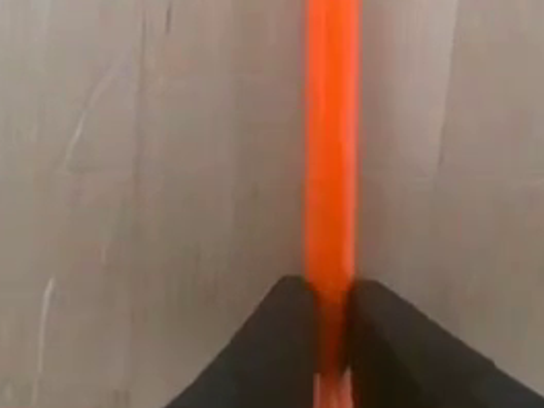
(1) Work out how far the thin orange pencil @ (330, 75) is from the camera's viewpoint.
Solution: About 9.8 centimetres.
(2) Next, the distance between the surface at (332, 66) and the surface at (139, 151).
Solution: About 3.1 centimetres.
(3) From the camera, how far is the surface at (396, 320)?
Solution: About 8.9 centimetres.
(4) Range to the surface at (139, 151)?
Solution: About 10.1 centimetres.
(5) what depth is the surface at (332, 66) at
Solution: About 9.8 centimetres.
